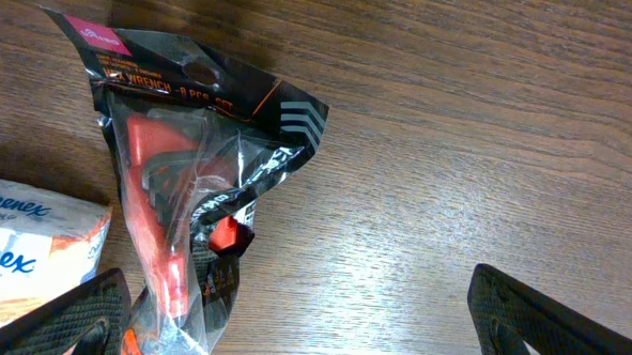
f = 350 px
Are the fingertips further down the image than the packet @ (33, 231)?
Yes.
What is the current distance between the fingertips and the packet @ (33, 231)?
91 millimeters.
